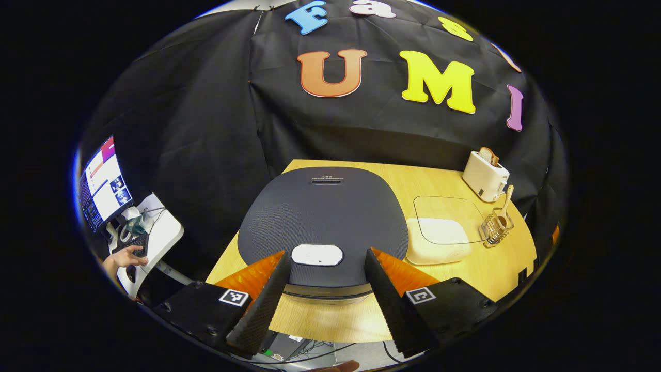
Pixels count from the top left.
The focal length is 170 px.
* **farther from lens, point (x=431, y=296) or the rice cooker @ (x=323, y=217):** The rice cooker @ (x=323, y=217).
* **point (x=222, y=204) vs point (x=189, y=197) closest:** Point (x=189, y=197).
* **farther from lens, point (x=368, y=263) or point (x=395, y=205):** Point (x=395, y=205).
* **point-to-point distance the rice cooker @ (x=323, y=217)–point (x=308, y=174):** 11 centimetres.
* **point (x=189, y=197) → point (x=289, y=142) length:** 62 centimetres.
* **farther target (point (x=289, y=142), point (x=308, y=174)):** Point (x=289, y=142).
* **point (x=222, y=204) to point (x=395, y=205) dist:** 89 centimetres.
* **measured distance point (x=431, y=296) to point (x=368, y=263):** 7 centimetres.
